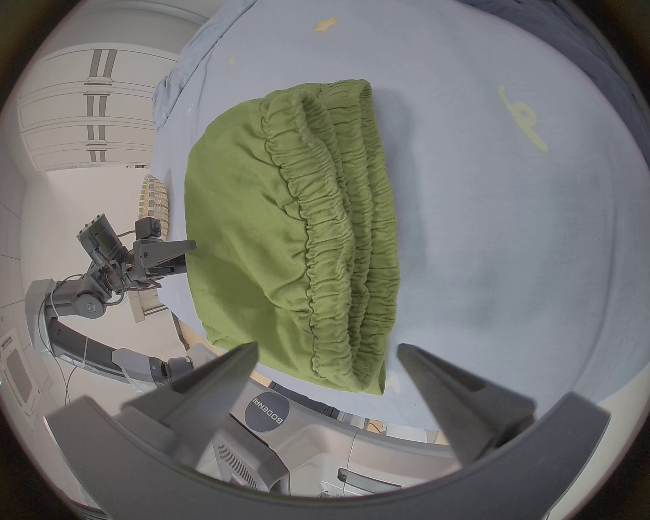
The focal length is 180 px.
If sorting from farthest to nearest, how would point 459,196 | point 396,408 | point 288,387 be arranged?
point 288,387
point 396,408
point 459,196

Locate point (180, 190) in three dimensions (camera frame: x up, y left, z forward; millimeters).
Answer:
(172, 354, 336)

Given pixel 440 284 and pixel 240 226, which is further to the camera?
pixel 240 226

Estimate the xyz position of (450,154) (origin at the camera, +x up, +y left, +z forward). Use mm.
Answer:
(64, -76, 82)

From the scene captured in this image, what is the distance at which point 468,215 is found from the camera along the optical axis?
0.083m

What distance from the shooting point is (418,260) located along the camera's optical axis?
10.3cm

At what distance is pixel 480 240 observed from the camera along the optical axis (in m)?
0.081

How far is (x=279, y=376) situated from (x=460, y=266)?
24.2 centimetres

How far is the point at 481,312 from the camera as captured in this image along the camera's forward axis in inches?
3.26

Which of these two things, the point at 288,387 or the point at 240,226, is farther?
the point at 288,387

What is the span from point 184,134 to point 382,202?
0.551 meters

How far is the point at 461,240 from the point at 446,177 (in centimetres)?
3.9

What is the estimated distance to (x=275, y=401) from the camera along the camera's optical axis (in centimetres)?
23.2

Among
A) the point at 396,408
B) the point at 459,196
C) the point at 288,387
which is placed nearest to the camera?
the point at 459,196

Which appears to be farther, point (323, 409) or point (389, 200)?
point (323, 409)

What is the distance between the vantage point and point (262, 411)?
0.709 feet

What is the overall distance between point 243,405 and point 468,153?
0.414 metres

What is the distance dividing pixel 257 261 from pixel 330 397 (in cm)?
16.4

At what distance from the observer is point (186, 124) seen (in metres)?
0.314

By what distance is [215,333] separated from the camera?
0.648 feet

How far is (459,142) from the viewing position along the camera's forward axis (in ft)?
0.253

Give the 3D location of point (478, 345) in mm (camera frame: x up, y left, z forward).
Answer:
(-55, -100, 84)

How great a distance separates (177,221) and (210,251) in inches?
13.04
